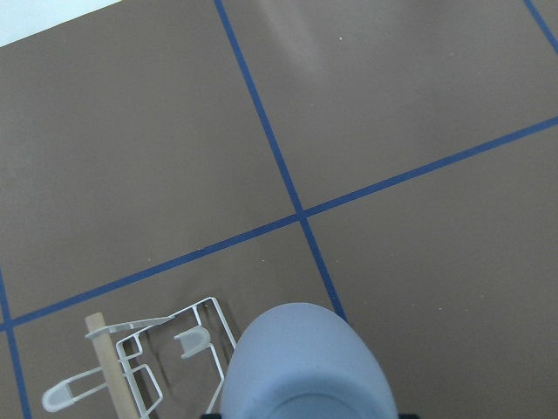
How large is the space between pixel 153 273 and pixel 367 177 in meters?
0.30

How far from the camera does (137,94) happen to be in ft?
1.89

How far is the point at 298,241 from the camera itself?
1.689ft

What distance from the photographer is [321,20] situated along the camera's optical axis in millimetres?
578

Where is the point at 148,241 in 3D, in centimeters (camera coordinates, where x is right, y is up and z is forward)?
(-17.1, -3.9, 53.0)

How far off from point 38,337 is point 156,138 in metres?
0.30

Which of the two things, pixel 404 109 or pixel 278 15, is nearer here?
pixel 404 109

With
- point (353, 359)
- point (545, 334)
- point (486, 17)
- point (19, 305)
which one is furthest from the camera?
point (486, 17)

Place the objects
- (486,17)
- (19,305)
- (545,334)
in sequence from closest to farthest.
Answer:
(545,334) → (19,305) → (486,17)

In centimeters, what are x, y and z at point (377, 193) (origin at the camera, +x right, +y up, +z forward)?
(12.6, 2.3, 52.0)

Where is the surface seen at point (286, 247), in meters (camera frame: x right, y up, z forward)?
(0.009, -0.046, 0.514)

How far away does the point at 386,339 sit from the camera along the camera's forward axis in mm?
482

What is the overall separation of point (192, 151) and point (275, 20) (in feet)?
0.74

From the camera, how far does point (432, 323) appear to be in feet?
1.58

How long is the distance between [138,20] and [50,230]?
1.081ft

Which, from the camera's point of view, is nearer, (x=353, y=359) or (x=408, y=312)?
(x=353, y=359)

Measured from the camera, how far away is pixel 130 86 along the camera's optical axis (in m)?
0.58

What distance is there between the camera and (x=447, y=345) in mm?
475

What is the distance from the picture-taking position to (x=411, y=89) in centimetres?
54.5

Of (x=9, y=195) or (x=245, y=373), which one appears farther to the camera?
(x=9, y=195)

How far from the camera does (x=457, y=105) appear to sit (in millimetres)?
536

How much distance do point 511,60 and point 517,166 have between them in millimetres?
149

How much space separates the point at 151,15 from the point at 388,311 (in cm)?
53.5
